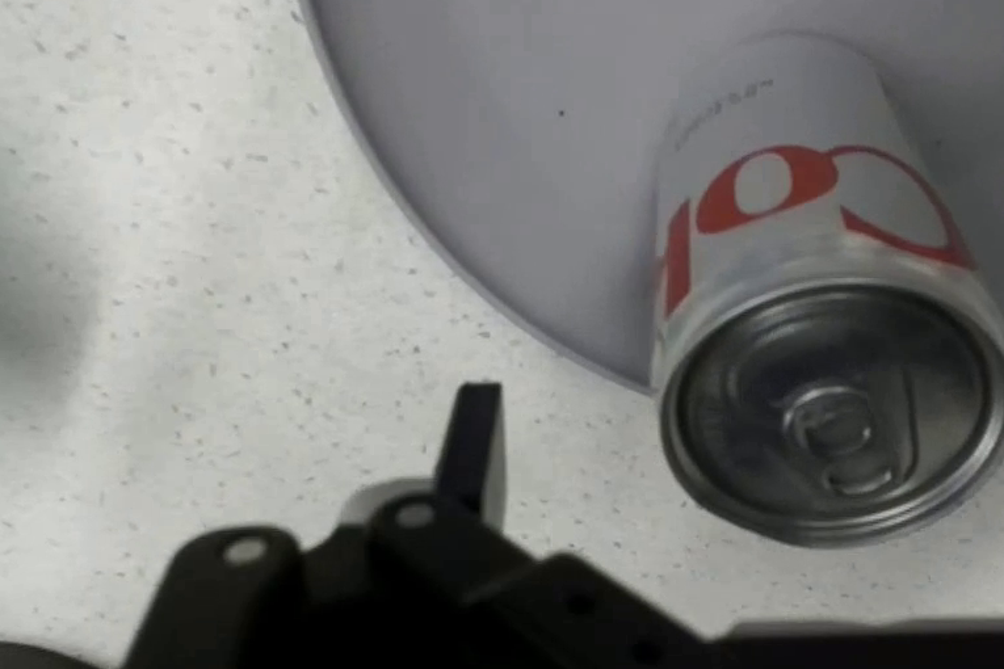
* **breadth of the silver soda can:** 0.050m
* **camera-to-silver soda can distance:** 0.144m
